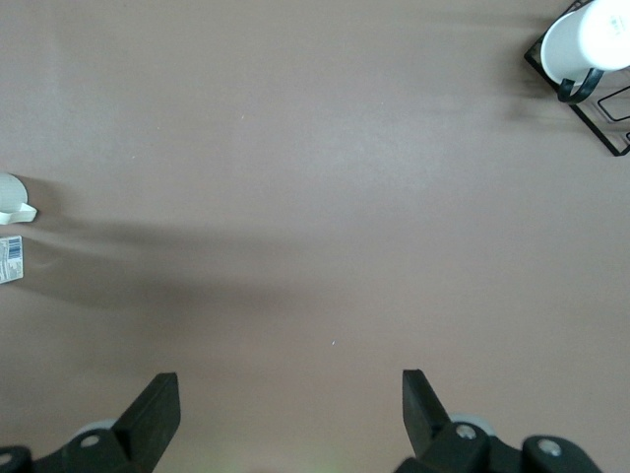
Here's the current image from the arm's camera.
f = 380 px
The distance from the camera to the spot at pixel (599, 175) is 0.608 m.
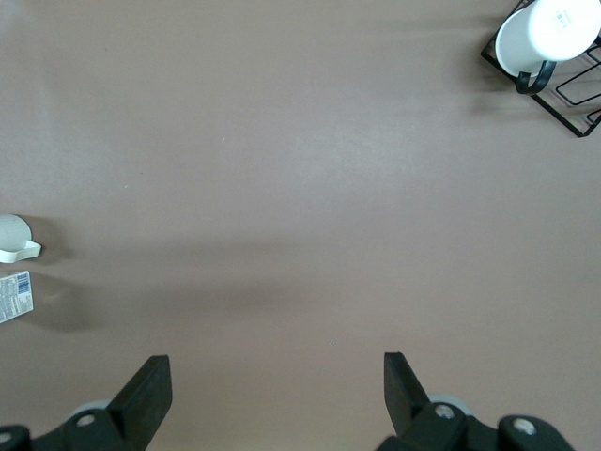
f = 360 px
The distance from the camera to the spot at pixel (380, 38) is 0.587 m.
